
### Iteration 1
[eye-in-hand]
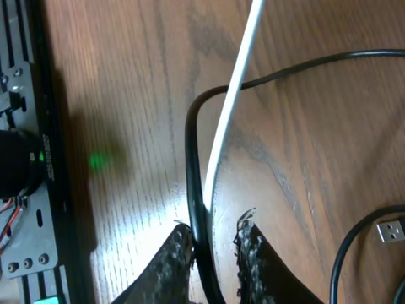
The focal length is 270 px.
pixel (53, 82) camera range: 30 cm
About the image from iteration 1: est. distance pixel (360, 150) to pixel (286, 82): 7 cm
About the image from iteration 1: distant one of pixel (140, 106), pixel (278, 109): pixel (140, 106)

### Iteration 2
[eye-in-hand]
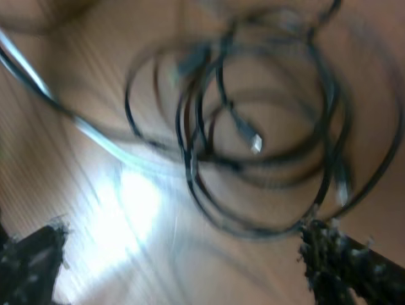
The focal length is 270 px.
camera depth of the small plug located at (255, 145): 25 cm
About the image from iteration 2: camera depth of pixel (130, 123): 27 cm

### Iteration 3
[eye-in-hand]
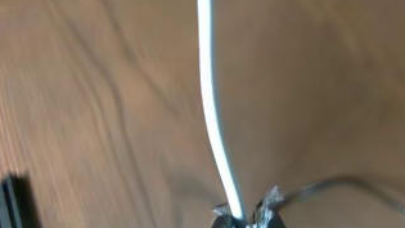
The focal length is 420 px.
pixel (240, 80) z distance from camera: 44 cm
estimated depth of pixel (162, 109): 48 cm
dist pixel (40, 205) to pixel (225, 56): 28 cm

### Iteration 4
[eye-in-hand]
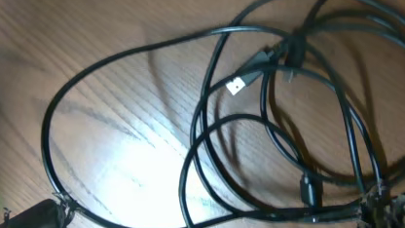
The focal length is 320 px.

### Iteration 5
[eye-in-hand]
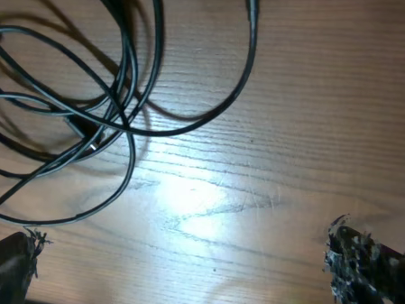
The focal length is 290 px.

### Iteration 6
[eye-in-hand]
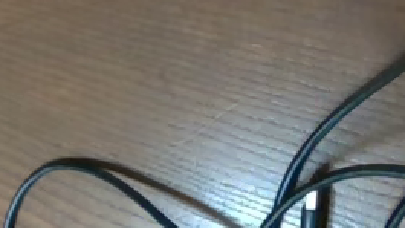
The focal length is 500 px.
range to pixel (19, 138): 27 cm
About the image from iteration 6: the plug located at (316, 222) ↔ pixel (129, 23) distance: 13 cm
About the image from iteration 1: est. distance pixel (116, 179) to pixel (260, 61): 16 cm
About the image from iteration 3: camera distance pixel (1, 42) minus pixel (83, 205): 22 cm
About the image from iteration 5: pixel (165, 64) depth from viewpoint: 21 cm
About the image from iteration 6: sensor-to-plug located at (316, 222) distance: 21 cm
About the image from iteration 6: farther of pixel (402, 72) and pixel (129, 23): pixel (129, 23)
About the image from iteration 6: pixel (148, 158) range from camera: 24 cm
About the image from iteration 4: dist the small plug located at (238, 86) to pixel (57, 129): 17 cm
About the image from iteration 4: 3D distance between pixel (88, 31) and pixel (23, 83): 8 cm
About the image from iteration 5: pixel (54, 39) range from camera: 21 cm
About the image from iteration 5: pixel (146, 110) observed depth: 23 cm
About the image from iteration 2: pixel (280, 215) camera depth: 25 cm
